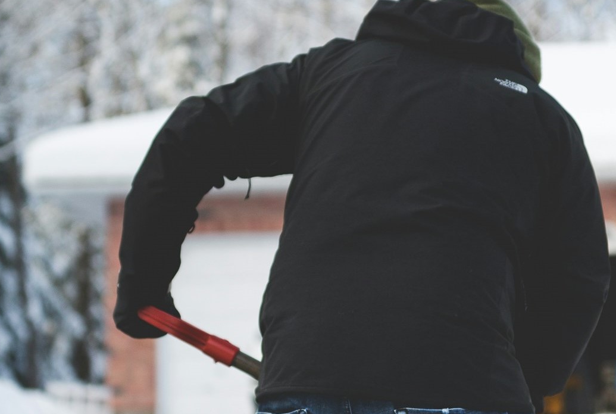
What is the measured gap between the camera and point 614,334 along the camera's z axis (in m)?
16.5

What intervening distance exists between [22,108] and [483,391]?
697 inches

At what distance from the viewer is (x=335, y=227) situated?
2.07 m

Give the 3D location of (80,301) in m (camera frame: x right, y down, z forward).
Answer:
(-5.52, 2.31, 28.39)

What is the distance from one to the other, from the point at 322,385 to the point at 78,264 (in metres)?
27.0

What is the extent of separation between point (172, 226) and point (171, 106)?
729 inches

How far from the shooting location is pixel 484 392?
197cm

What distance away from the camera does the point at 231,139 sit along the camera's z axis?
2.31 metres

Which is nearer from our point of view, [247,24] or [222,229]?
[222,229]

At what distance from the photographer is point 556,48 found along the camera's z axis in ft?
56.1

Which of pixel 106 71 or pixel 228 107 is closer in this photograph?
pixel 228 107

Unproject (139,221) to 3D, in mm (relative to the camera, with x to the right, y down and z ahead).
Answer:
(-335, 30, 2332)

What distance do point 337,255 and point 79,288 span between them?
2699 cm

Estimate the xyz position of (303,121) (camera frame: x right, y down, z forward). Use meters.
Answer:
(-0.01, -0.17, 2.30)

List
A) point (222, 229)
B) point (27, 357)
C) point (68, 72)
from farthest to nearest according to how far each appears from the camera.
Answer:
point (27, 357)
point (68, 72)
point (222, 229)

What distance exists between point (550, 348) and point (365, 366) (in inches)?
21.0

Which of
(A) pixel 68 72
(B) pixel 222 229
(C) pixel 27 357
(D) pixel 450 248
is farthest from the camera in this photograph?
(C) pixel 27 357

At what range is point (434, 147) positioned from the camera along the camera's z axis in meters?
2.07

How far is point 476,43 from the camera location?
2.19 metres

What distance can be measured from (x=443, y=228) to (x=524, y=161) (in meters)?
0.25

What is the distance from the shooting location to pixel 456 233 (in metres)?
2.03

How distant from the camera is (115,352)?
1368 cm
